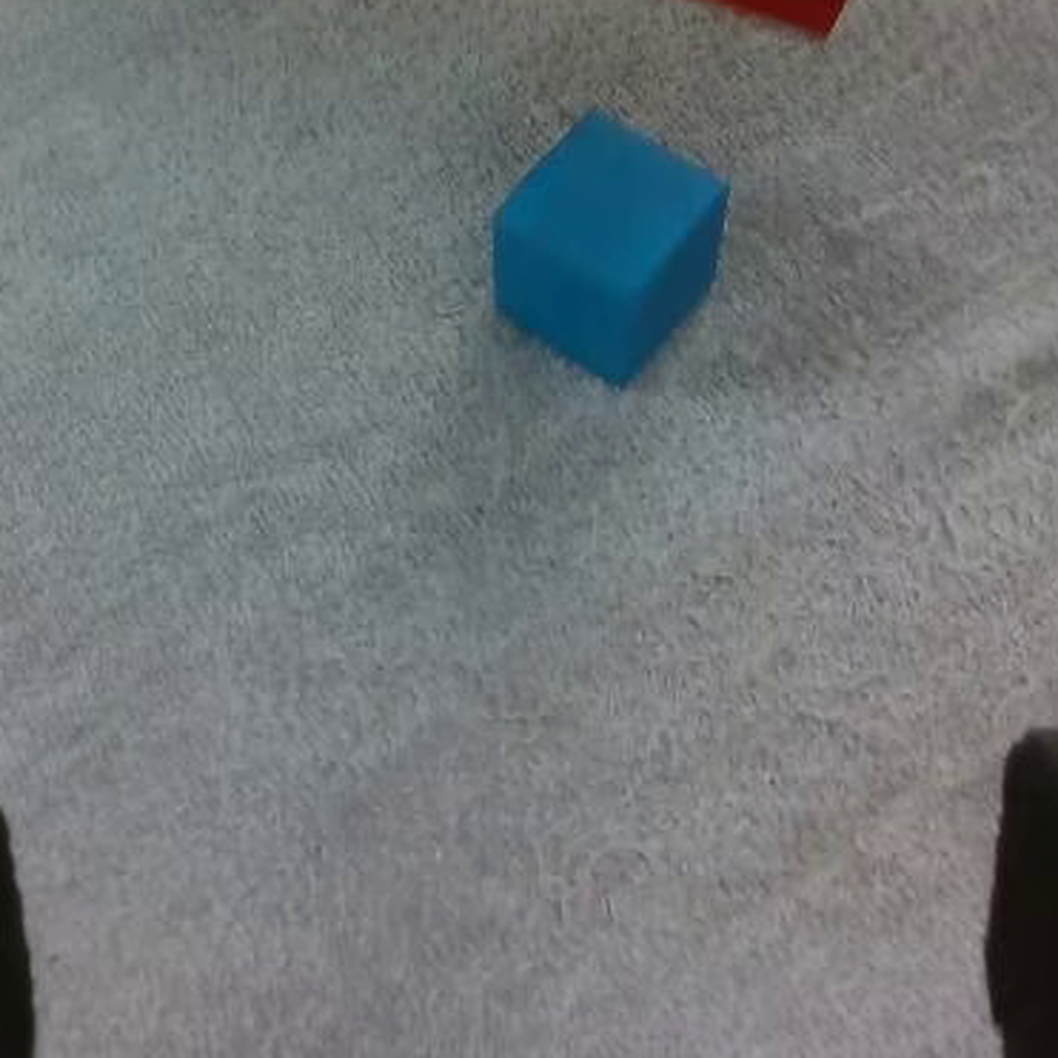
viewer distance to the blue cube seen at (611, 229) (inches) ... 13.9
estimated width of the blue cube seen at (611, 229) (inches) ... 1.9
